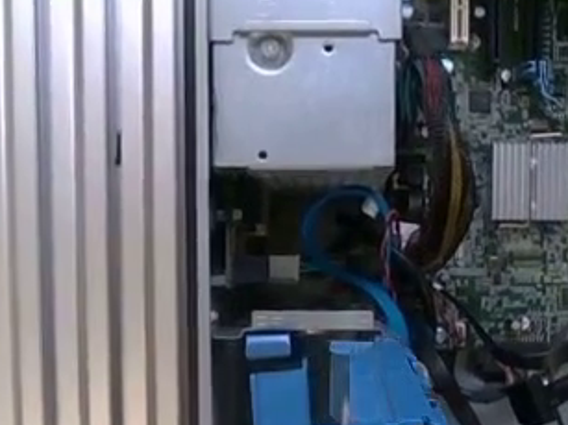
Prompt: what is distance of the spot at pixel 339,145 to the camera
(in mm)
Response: Looks like 255 mm.

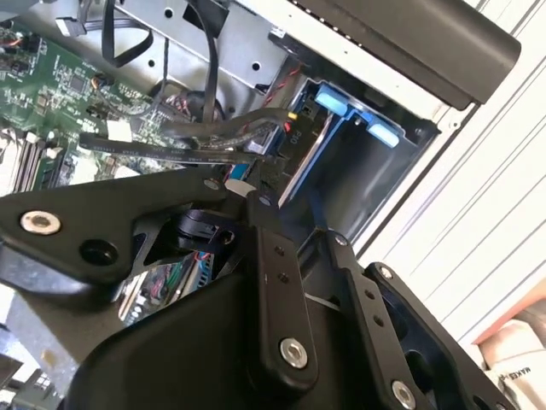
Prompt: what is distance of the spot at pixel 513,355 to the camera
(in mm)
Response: Looks like 515 mm.

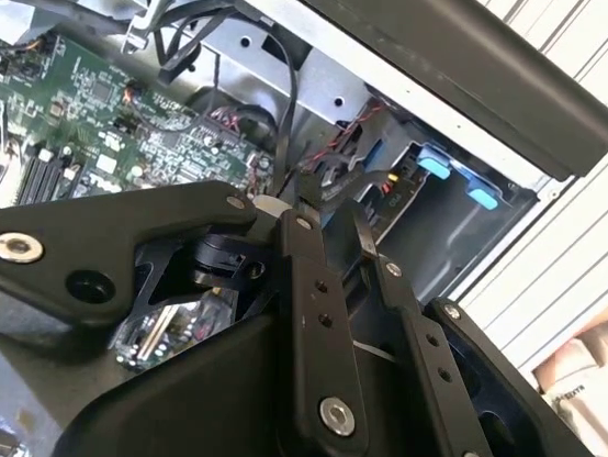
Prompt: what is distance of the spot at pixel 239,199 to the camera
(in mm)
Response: Looks like 115 mm.

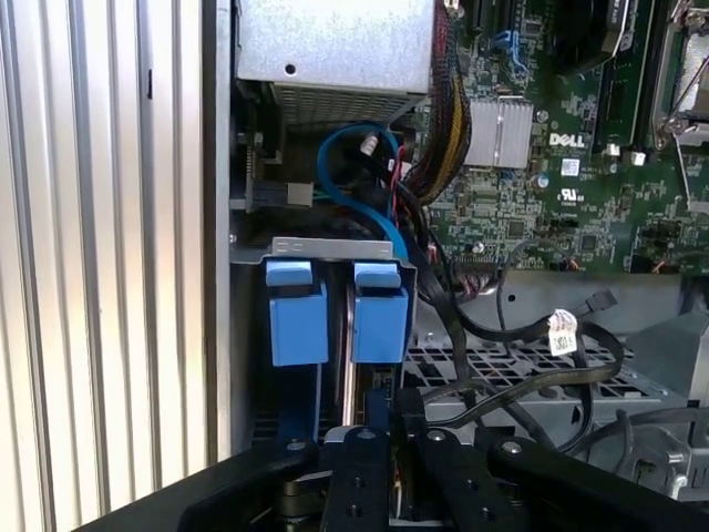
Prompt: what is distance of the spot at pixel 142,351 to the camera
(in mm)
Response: Looks like 318 mm.

